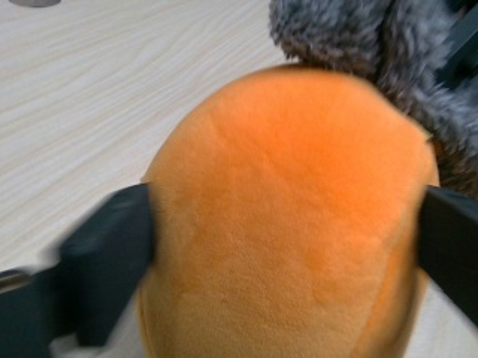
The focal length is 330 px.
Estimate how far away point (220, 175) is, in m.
0.086
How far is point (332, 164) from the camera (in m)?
0.082
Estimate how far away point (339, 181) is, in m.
0.081
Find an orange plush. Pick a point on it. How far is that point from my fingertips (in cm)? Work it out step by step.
Where the fingertips would meet: pixel (281, 200), depth ≈ 11.4 cm
Orange plush: pixel (289, 208), depth ≈ 8.1 cm
Forward = object depth - fingertip depth = 8.1 - 11.4 = -3.3 cm
Right of the fingertips ≈ -0.1 cm
Down from the fingertips ≈ 0.0 cm
Distance = sqrt(forward^2 + right^2 + down^2) = sqrt((-3.3)^2 + (-0.1)^2 + 0.0^2) = 3.3 cm
